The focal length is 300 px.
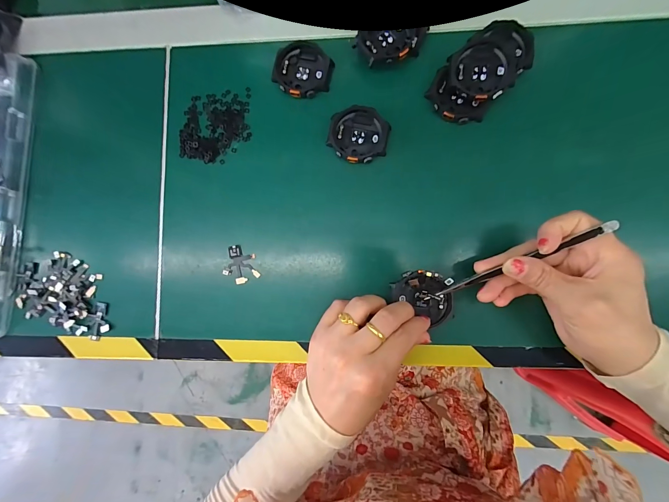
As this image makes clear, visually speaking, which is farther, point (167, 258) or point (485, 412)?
point (485, 412)

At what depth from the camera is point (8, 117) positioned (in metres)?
0.289

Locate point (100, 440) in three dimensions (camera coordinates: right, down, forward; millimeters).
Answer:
(-912, 738, 1151)

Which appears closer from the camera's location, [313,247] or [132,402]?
[313,247]

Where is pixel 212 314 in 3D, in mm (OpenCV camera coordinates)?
(-112, 59, 272)

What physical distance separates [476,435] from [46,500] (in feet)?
5.606

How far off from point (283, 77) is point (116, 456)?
4.860 feet

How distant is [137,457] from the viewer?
1.075 meters

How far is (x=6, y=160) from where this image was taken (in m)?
0.286

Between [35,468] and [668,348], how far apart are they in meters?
1.921

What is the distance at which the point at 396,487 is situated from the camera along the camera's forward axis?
228mm

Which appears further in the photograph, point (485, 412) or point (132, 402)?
point (132, 402)

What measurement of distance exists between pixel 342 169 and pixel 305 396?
0.200 metres

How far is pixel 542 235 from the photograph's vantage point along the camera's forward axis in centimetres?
20.5

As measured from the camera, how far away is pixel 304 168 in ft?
0.902

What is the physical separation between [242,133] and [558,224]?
0.271 metres

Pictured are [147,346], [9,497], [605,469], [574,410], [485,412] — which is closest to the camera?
[605,469]

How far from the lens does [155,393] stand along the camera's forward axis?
1.082 metres

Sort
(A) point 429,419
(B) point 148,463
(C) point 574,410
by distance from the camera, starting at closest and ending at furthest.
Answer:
1. (A) point 429,419
2. (C) point 574,410
3. (B) point 148,463

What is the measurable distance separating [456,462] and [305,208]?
327 mm

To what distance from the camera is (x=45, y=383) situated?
1.165 metres

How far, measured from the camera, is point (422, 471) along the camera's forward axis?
29.0cm

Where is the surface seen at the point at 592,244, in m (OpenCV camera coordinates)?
(0.174, -0.004, 0.199)
